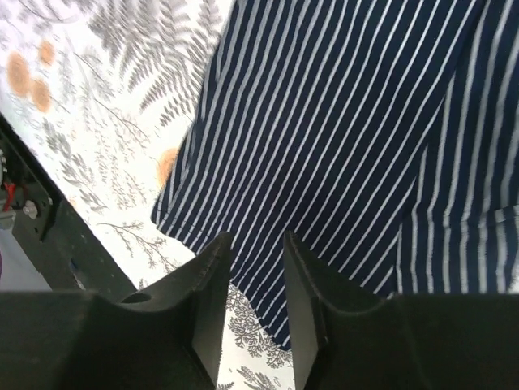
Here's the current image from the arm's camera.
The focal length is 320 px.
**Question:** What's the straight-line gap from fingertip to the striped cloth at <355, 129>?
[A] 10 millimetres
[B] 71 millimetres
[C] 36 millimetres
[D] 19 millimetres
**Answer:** B

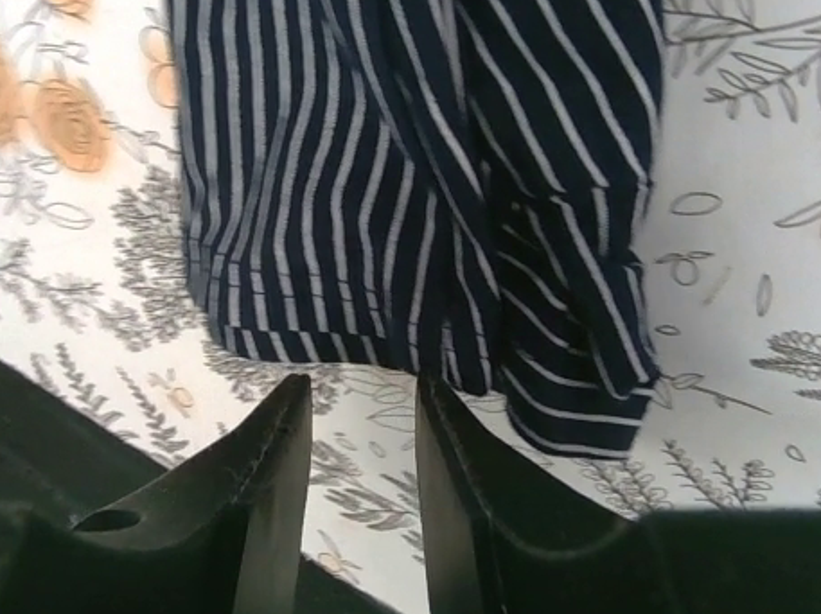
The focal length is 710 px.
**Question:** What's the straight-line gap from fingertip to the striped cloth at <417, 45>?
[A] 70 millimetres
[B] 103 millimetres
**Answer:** A

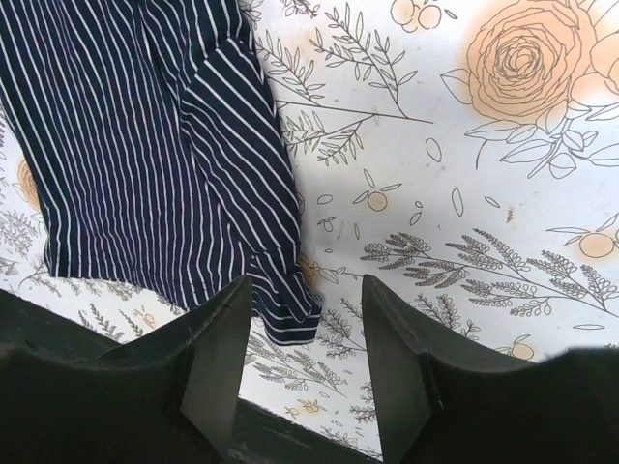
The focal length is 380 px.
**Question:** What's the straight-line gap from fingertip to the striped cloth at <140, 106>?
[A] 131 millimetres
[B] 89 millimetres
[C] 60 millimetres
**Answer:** A

